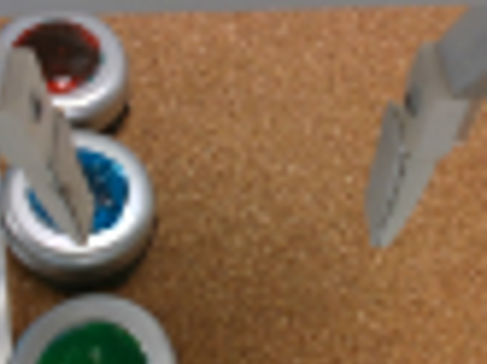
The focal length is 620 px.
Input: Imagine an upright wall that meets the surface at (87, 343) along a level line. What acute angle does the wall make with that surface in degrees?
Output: 87
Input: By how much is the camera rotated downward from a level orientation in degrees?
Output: 61
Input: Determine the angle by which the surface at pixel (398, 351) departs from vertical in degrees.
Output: 90
